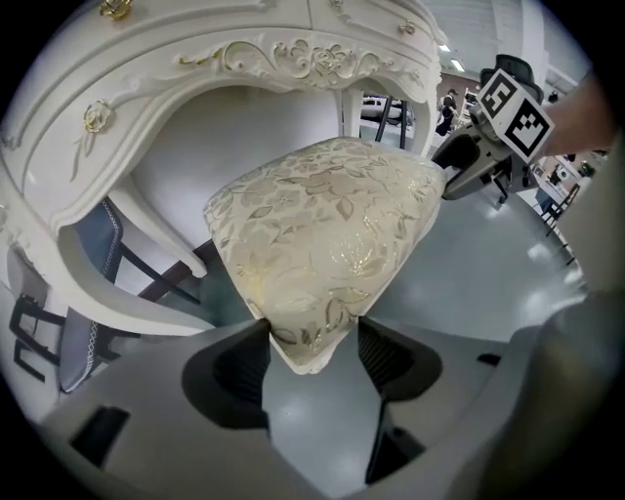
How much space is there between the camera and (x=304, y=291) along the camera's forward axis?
0.083m

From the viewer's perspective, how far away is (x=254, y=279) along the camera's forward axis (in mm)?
92

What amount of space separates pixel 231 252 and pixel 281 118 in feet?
2.046

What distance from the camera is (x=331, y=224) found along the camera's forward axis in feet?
0.340

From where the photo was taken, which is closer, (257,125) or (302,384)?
(302,384)

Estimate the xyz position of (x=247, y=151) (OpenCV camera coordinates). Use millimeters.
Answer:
(-239, -367, 468)

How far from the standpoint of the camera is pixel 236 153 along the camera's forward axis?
1.475 ft

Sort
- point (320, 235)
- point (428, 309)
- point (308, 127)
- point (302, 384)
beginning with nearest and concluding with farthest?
point (320, 235)
point (302, 384)
point (428, 309)
point (308, 127)

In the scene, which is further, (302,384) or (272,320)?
(302,384)

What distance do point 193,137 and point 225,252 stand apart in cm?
53.1

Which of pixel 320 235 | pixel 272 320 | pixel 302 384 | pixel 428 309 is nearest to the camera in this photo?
pixel 272 320

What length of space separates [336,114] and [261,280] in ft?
2.740

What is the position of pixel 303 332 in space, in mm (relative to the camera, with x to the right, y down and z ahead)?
(-4, 47, 75)

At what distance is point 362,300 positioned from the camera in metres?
0.083

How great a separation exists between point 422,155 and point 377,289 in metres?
0.563

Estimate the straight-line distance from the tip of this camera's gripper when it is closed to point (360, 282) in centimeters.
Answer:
4.6

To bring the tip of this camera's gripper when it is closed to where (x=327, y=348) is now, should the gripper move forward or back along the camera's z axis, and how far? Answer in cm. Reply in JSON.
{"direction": "back", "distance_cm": 3.4}

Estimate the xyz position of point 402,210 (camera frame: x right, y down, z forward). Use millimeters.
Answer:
(76, -32, 107)

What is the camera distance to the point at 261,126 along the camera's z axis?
43.6 cm

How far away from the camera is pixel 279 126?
47.1 cm

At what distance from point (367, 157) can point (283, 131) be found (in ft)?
1.751

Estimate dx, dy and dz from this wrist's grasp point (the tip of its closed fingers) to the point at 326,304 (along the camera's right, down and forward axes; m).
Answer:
(0.001, -0.022, -0.030)

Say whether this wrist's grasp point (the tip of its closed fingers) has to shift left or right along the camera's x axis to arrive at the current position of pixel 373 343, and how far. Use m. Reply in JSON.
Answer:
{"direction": "right", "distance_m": 0.025}

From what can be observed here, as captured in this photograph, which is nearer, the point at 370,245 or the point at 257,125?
the point at 370,245

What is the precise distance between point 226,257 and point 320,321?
3.34 inches

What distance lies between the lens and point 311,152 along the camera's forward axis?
16.2cm

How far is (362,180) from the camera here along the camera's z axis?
124mm
